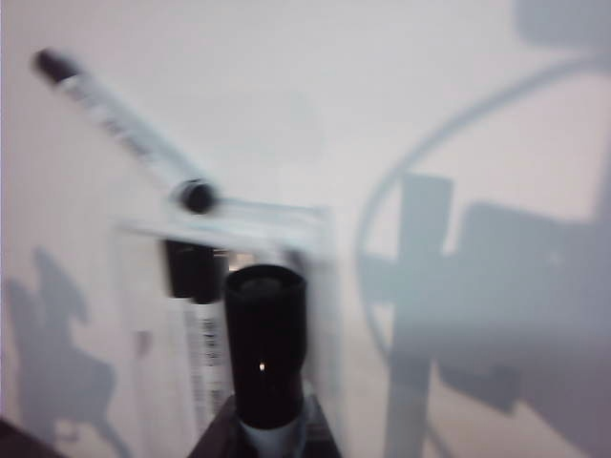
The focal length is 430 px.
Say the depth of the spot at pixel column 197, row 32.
18.5 cm.
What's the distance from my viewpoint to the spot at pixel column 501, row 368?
13.6 cm.
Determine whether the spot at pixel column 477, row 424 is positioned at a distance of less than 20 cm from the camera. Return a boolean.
True
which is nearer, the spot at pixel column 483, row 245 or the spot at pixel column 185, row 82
The spot at pixel column 483, row 245.
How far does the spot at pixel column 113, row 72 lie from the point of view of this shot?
22.7 cm.
